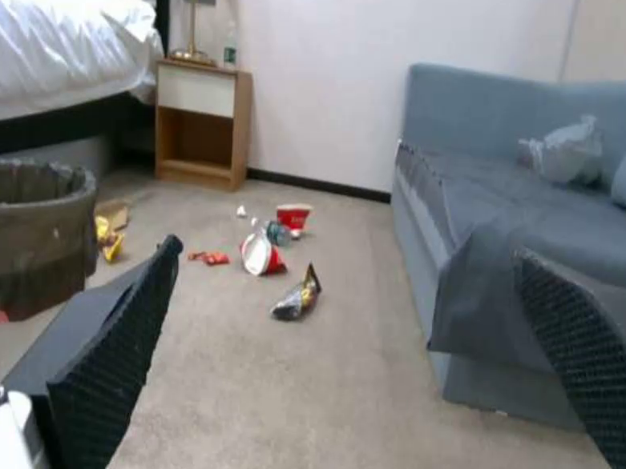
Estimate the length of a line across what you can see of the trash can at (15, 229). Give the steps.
True size ≈ 27.2 cm
Opposite edges: (15, 159), (15, 320)
Size in the image = 320 − 159 = 161 px
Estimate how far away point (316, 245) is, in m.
1.442
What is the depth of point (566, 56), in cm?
189.1
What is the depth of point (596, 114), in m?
1.289
